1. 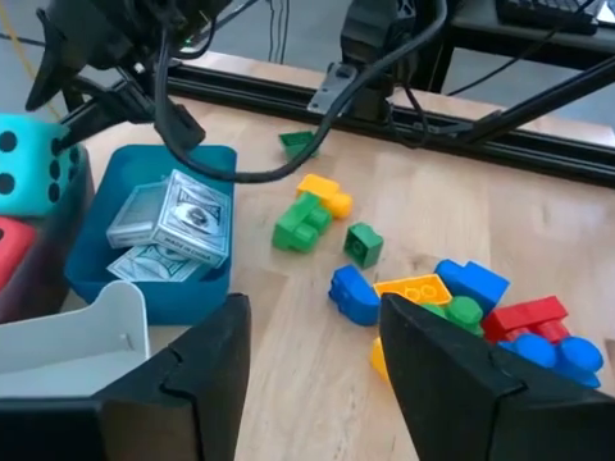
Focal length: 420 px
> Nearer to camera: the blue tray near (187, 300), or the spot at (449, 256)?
blue tray near (187, 300)
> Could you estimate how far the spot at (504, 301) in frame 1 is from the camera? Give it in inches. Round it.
16
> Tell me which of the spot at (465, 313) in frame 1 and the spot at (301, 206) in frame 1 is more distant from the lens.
spot at (301, 206) in frame 1
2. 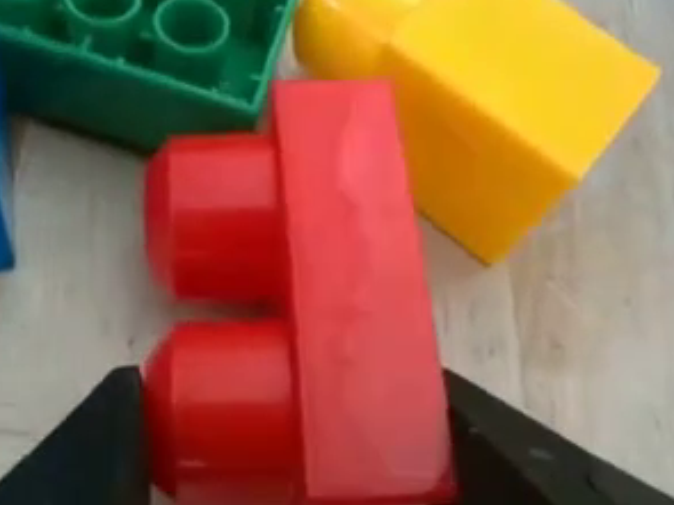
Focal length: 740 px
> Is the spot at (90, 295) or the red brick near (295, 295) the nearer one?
red brick near (295, 295)
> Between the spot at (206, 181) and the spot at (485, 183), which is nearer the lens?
spot at (206, 181)
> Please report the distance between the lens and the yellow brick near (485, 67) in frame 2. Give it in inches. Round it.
5
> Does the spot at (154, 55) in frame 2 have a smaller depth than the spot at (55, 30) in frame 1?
yep
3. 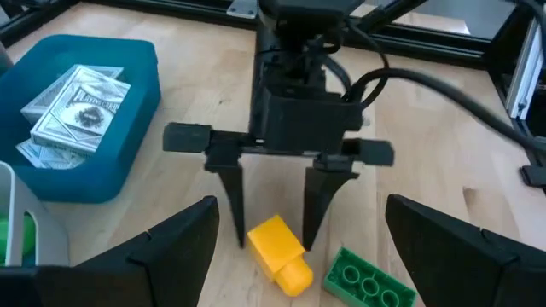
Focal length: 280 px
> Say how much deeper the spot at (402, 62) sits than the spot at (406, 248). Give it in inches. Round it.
14
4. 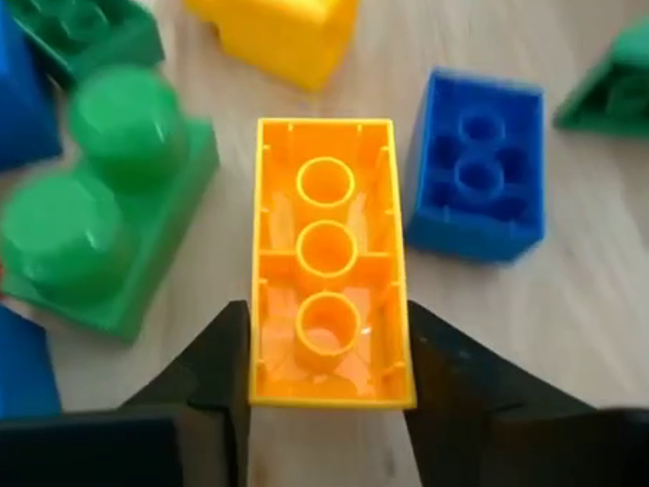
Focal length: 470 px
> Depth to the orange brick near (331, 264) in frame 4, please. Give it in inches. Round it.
4
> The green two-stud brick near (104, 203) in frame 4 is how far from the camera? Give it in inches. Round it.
4
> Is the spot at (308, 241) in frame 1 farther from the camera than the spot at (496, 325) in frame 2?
yep
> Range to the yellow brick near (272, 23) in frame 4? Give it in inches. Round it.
5
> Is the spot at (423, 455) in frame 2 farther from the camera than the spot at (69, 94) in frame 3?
nope
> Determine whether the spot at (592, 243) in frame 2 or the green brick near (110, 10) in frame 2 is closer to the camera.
green brick near (110, 10) in frame 2
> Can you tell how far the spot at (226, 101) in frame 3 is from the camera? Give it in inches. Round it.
14
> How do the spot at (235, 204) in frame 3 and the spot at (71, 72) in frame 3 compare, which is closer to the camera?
spot at (235, 204) in frame 3
